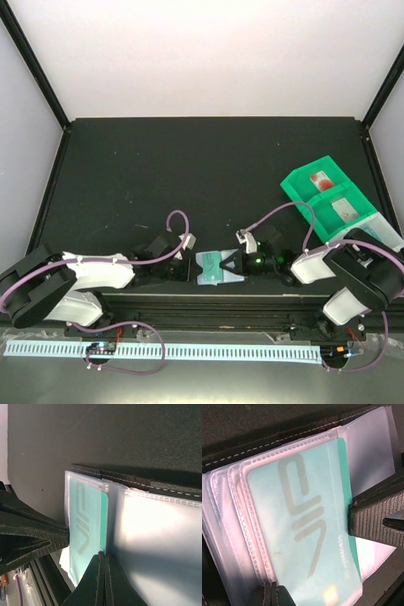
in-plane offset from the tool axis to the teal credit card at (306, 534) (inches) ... 0.6 right / 0.8 up
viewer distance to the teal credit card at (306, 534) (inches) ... 4.0
